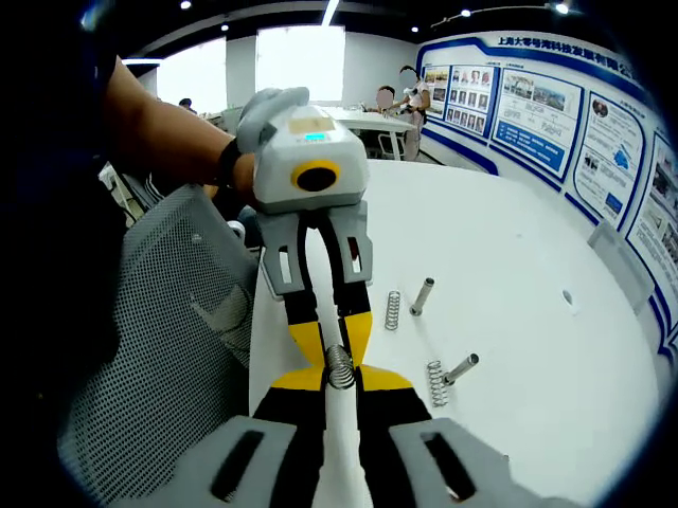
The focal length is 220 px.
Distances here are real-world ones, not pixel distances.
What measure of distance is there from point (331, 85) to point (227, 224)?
4403mm

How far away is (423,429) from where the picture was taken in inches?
1.97

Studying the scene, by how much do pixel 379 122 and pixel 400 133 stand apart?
417 millimetres

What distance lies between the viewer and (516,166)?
5.726 ft

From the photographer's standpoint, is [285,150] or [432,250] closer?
[285,150]

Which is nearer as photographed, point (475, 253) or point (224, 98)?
point (475, 253)

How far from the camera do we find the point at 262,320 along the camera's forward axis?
0.256 meters

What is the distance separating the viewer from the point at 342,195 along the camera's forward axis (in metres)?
0.148

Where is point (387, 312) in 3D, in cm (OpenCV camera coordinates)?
(5.4, 6.2, 26.6)

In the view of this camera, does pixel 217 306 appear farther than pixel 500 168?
No

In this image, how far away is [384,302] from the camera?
0.286 meters

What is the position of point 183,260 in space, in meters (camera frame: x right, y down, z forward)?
(-0.178, -0.001, 0.205)

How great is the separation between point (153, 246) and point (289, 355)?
189 millimetres

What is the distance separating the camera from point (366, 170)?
13.0 centimetres

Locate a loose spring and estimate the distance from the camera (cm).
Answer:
(392, 309), 26.9 cm

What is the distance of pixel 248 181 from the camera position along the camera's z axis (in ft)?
0.564

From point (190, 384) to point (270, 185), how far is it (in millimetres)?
193

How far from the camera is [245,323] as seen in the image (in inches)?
10.91
